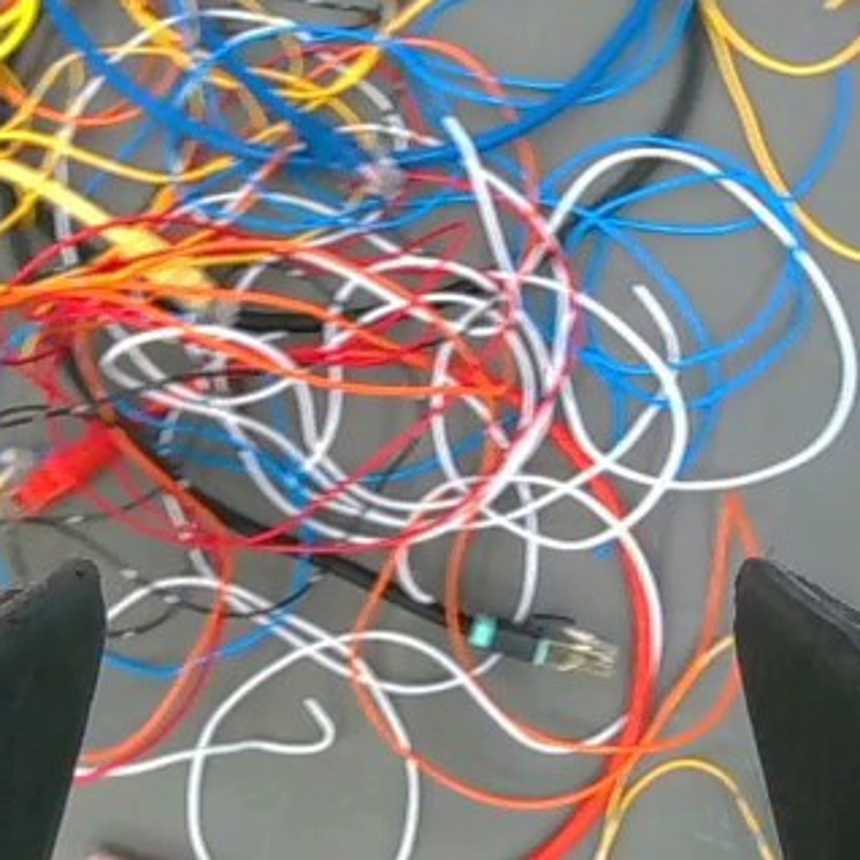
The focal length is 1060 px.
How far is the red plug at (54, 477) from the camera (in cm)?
34.7
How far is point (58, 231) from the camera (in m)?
0.364
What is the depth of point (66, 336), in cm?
35.6
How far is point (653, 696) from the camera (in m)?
0.327
